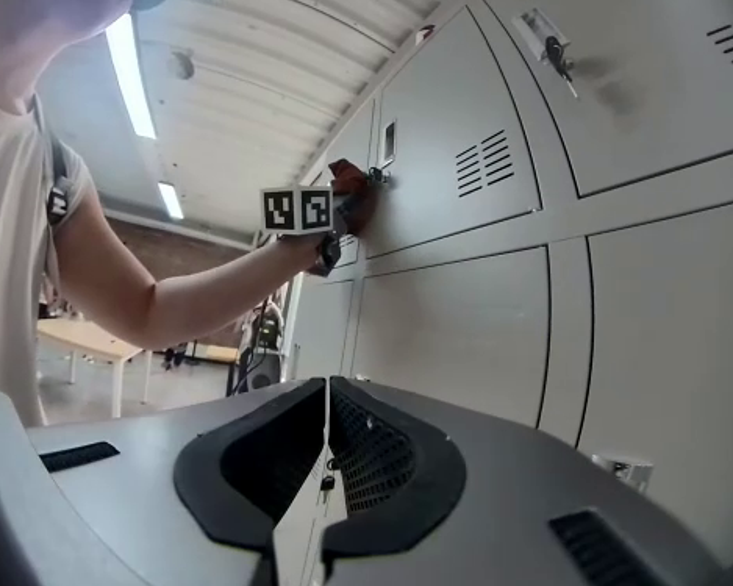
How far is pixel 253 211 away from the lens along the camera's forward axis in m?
3.414

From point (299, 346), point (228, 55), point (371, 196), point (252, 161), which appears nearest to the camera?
point (371, 196)

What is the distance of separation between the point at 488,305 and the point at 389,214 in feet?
0.670

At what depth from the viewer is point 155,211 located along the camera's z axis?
3.429m

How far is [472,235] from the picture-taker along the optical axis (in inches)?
9.01

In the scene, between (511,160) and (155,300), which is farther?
(155,300)

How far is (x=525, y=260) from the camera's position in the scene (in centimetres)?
18.4

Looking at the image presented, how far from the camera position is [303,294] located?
1.950 feet

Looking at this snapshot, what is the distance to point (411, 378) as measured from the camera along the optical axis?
0.263 meters

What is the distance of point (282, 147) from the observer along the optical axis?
1.945m

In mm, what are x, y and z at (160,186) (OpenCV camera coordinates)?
(-2841, -1451, 2305)

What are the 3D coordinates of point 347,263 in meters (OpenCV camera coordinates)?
(-0.034, -0.054, 0.430)

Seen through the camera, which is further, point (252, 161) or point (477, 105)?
point (252, 161)

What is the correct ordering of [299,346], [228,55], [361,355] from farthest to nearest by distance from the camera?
[228,55] → [299,346] → [361,355]

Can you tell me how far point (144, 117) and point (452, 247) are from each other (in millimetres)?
2302

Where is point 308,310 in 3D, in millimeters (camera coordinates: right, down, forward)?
(-136, 43, 552)

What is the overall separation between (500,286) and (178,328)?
14.41 inches

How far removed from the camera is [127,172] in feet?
7.096

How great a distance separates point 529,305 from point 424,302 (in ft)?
0.369

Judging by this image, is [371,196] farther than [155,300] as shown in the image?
Yes

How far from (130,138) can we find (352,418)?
3546 mm

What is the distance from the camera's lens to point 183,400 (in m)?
2.929

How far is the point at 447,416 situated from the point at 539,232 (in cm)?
17.3
